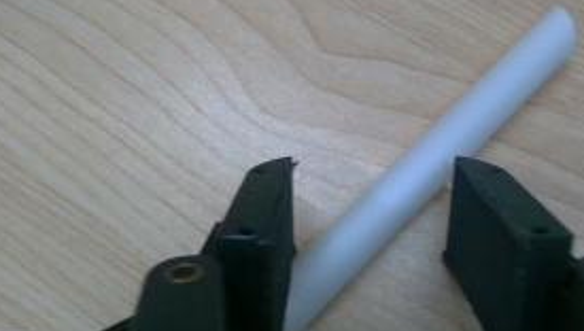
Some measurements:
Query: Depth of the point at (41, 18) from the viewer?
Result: Along the camera's viewing axis, the point at (41, 18) is 15.3 centimeters out.
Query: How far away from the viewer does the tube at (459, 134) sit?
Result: The tube at (459, 134) appears at a camera distance of 11.1 centimeters.
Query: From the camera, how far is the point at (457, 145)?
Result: From where the picture was taken, the point at (457, 145) is about 11.1 centimeters away.
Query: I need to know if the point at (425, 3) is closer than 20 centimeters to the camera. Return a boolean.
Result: true
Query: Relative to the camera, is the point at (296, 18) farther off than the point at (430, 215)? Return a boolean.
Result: true
